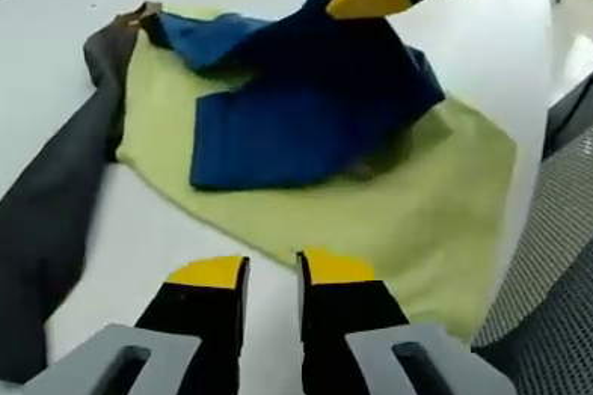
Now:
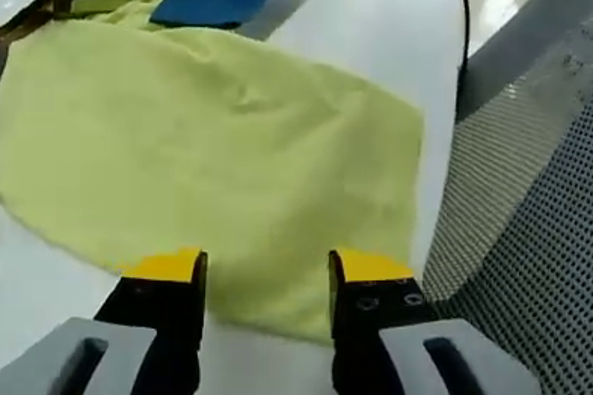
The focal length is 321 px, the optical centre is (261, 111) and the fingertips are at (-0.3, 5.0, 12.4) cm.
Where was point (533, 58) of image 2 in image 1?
out of view
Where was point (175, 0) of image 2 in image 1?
[305, 23]
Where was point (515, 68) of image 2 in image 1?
out of view
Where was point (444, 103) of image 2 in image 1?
[534, 138]
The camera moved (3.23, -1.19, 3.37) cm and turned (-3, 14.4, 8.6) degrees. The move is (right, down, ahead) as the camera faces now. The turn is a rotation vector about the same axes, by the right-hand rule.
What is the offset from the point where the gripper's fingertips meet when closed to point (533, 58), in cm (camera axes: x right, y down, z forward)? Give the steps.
In image 1: out of view, so can't triangulate
Depth by eye ≈ 18.0 cm
Right of the camera ≈ 21.1 cm
Down from the camera ≈ -4.2 cm
From the fingertips = (right, down, depth) - fingertips = (21.1, -4.2, 18.0) - (-0.3, 5.0, 12.4) = (21.4, -9.2, 5.6) cm
Is that point where the fingertips would close? no
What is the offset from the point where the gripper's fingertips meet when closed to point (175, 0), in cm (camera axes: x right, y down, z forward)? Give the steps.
In image 1: (305, 23)
Lens distortion: too large to triangulate
Depth by eye ≈ 27.5 cm
Right of the camera ≈ -7.9 cm
Down from the camera ≈ -10.2 cm
From the fingertips = (right, down, depth) - fingertips = (-7.9, -10.2, 27.5) - (-0.3, 5.0, 12.4) = (-7.6, -15.2, 15.1) cm
Is that point where the fingertips would close? no
